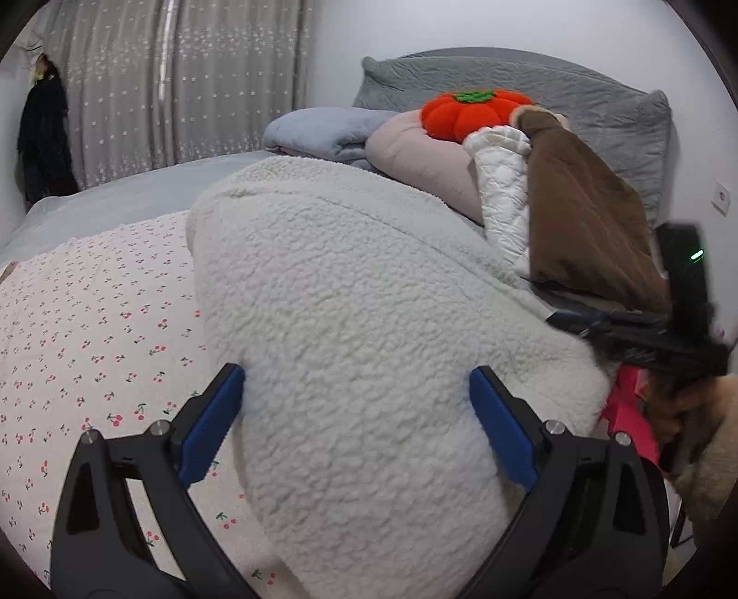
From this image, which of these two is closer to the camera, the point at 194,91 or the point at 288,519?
the point at 288,519

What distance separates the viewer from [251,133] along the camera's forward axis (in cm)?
197.0

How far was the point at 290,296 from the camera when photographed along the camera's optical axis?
122mm

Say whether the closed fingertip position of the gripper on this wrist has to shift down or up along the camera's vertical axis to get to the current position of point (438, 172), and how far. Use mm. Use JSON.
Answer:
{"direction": "up", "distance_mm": 350}

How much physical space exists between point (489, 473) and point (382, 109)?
5.816 feet

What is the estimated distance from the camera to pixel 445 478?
0.267ft

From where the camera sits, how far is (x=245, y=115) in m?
1.859

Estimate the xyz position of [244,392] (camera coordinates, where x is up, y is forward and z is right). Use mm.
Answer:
(-41, 102, -46)

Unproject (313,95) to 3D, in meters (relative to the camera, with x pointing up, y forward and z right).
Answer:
(1.730, 2.034, -0.403)

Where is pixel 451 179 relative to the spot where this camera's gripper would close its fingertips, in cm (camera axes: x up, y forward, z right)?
(32.2, 52.3, 23.5)

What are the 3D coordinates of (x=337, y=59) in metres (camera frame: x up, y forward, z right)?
(1.859, 1.692, -0.174)

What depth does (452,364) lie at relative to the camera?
114 mm

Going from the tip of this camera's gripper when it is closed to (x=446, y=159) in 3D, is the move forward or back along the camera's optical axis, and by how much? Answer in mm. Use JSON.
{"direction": "forward", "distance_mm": 523}

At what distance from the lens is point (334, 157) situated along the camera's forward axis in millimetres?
860

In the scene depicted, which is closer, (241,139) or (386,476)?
(386,476)

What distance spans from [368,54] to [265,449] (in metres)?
2.229

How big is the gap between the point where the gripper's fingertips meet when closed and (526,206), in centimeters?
46.7

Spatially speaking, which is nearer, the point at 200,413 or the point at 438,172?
the point at 200,413

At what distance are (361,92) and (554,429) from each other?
6.569 feet

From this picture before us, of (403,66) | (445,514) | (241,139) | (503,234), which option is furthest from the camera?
(241,139)

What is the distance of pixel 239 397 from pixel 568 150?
2.204ft

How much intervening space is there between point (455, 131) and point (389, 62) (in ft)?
3.805

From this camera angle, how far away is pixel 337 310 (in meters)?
0.120

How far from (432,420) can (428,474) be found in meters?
0.022

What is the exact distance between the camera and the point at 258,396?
10.0 centimetres

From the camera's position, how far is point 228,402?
0.296 ft

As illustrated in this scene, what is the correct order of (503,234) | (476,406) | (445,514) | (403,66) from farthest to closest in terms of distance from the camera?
(403,66)
(503,234)
(476,406)
(445,514)
